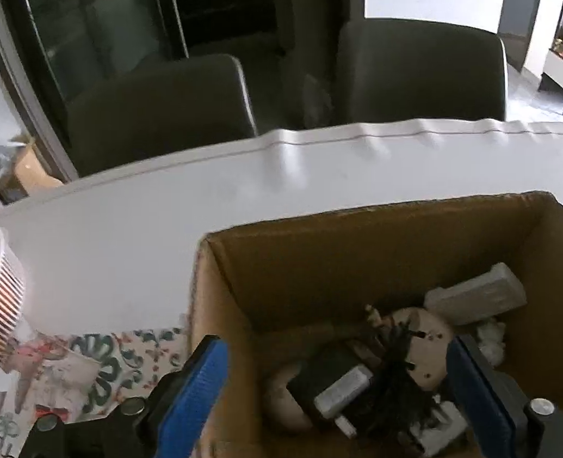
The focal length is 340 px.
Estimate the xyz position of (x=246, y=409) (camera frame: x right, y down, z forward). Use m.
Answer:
(-0.028, 0.121, 0.203)

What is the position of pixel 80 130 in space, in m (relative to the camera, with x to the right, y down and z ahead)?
(-0.391, -0.188, 0.537)

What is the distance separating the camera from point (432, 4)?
3.275 feet

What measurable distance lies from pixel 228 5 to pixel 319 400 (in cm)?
312.1

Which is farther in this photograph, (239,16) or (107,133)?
(239,16)

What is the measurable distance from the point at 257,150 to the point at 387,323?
1.074 ft

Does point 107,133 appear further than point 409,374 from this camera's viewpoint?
Yes

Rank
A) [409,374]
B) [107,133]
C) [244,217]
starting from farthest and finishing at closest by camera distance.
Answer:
[107,133] → [244,217] → [409,374]

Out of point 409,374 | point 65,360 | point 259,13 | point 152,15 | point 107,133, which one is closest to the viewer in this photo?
point 409,374

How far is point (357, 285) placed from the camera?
0.237 metres

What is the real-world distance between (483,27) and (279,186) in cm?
132.0

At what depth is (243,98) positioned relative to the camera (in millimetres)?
514

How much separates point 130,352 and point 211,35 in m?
3.064

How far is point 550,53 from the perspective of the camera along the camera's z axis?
64.19 inches

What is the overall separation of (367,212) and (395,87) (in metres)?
0.548

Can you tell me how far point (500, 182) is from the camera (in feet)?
1.272

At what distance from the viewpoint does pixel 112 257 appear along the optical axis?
1.318ft

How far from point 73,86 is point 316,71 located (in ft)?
3.844

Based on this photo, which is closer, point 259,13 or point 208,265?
point 208,265

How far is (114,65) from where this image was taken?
4.047ft

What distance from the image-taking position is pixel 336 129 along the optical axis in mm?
496

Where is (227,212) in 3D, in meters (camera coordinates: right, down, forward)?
(-0.068, -0.021, 0.416)

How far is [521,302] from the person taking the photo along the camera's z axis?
0.213m
